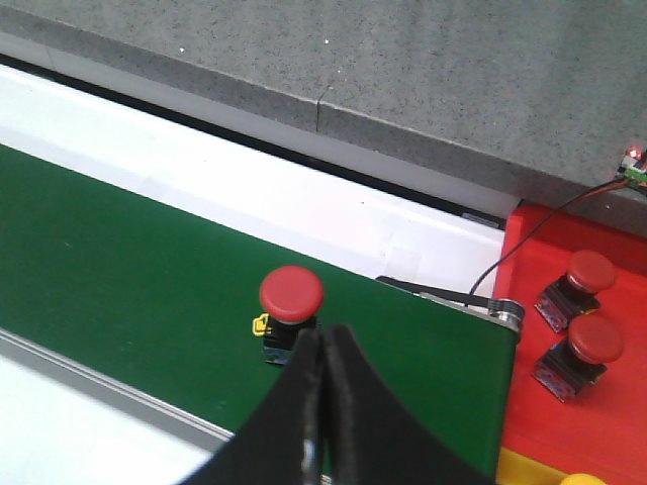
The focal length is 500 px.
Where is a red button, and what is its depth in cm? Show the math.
Position in the image: (290, 290)
Endpoints: (270, 272), (313, 314)
Size in pixels = √((313 - 270)² + (314 - 272)²) = 60 px
Physical size ≈ 3.8 cm
Distance from the camera = focal length · physical size / size in pixels = 500 · 3.8 / 60 = 31.7 cm
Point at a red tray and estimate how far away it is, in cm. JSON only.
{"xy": [593, 434], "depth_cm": 39.2}
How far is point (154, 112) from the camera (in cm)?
61.9
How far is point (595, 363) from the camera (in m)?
0.359
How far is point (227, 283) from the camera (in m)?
0.382
